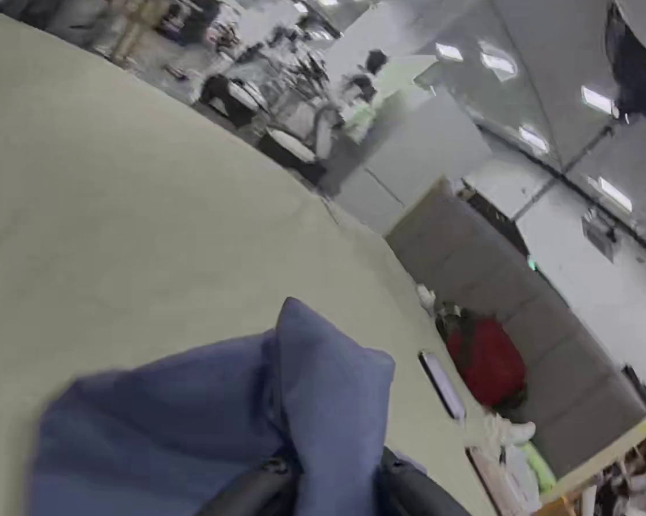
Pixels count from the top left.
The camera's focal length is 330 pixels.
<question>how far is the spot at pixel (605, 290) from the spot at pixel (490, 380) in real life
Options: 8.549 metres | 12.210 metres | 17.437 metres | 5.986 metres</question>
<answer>5.986 metres</answer>
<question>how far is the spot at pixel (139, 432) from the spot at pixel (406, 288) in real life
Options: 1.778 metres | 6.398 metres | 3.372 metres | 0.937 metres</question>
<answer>0.937 metres</answer>
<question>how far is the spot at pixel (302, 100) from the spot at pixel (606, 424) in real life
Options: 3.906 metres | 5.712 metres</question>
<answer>3.906 metres</answer>
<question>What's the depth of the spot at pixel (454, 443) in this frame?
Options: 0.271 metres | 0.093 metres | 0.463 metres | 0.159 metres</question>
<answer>0.463 metres</answer>
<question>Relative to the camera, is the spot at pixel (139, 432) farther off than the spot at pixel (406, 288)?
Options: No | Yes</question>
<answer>No</answer>
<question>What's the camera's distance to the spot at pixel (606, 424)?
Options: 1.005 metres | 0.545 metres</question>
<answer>0.545 metres</answer>
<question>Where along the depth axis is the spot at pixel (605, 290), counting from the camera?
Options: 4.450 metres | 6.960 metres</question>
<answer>4.450 metres</answer>
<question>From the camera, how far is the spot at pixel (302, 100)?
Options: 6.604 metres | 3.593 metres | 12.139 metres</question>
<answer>3.593 metres</answer>
